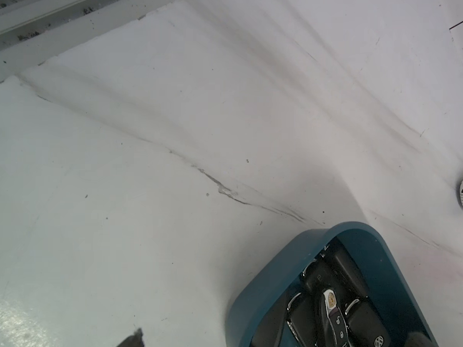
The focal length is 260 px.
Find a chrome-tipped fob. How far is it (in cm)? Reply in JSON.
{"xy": [332, 340], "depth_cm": 23.6}
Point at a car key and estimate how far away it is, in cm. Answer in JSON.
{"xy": [368, 331], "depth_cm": 26.4}
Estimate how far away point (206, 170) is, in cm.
21.9
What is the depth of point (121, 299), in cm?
18.8
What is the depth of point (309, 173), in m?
0.272
